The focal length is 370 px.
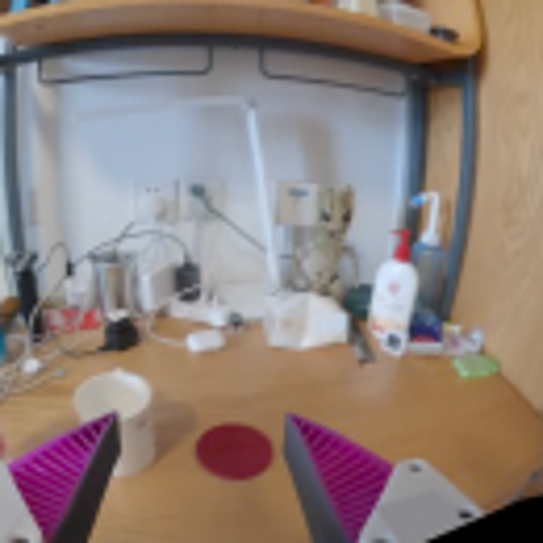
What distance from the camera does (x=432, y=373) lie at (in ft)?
1.752

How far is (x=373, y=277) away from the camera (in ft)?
2.737

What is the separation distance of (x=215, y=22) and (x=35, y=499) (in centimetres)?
56.1

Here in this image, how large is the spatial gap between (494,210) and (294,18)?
44.3 centimetres

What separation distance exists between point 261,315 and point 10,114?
0.606m

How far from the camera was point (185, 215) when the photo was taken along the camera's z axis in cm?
68.8

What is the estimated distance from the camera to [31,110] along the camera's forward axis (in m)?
0.547

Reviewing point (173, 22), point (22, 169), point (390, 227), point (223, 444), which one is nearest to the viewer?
point (223, 444)

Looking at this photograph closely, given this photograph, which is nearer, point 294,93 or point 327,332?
point 327,332

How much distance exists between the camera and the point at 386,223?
0.800 metres

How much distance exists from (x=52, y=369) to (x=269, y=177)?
525mm

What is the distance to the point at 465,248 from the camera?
62.6cm

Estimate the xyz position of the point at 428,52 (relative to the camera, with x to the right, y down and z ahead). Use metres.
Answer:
(0.275, -0.346, 0.469)

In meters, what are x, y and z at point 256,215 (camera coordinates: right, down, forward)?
(-0.027, -0.113, 0.727)

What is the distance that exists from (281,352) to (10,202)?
57.1 centimetres

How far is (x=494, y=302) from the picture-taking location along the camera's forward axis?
1.806ft

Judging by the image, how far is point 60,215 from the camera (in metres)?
0.631

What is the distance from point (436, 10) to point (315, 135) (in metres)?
0.379

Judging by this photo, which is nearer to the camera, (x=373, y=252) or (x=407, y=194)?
(x=407, y=194)

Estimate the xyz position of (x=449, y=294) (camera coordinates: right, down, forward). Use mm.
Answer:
(354, 43, 657)

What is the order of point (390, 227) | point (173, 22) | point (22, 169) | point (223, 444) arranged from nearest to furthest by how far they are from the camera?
point (223, 444) → point (173, 22) → point (22, 169) → point (390, 227)

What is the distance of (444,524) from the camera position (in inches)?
2.64

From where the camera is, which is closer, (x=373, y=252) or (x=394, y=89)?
(x=394, y=89)
